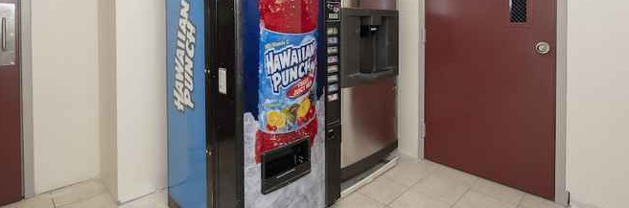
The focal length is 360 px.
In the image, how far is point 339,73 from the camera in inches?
80.0

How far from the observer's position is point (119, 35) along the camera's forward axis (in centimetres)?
201

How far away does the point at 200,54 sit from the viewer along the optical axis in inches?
63.8

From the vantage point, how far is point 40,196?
2237 millimetres

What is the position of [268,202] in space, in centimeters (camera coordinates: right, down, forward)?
(-21, 45, 163)

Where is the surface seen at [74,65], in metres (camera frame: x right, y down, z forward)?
(-1.54, -0.25, 2.30)

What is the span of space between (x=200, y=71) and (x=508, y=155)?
6.71 feet

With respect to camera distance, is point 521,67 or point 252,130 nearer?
point 252,130

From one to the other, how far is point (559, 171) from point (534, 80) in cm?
57

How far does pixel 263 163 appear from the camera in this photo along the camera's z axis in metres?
1.59

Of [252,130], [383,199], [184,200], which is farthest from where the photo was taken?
[383,199]

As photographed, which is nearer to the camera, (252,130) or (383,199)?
(252,130)

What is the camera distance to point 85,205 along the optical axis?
2.14 metres

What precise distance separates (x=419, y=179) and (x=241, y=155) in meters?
1.53

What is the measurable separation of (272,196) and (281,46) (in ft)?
2.26

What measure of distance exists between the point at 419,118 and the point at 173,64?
192cm

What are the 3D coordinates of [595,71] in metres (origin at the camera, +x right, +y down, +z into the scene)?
(1.56, -0.18, 1.94)

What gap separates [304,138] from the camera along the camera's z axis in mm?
1749

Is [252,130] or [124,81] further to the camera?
[124,81]

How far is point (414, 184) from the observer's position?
247 cm

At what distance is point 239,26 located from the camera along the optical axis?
142 centimetres

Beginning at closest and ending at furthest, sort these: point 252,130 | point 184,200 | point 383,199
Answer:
point 252,130 < point 184,200 < point 383,199

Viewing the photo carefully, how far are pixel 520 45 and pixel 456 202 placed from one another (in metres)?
1.07
